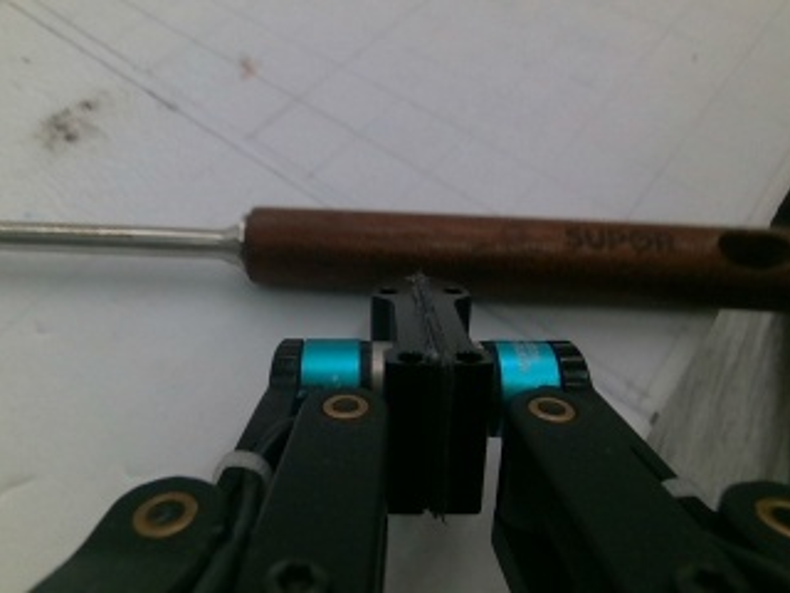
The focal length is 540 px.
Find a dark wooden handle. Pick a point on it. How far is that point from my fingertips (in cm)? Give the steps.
Where the fingertips would meet: pixel (408, 331), depth ≈ 11.4 cm
Dark wooden handle: pixel (517, 258), depth ≈ 11.7 cm
Forward = object depth - fingertip depth = 11.7 - 11.4 = 0.3 cm
Right of the fingertips ≈ 2.4 cm
Down from the fingertips ≈ -1.6 cm
Distance = sqrt(forward^2 + right^2 + down^2) = sqrt(0.3^2 + 2.4^2 + (-1.6)^2) = 2.9 cm
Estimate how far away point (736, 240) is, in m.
0.12
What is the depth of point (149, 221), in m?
0.14
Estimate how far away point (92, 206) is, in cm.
14.1
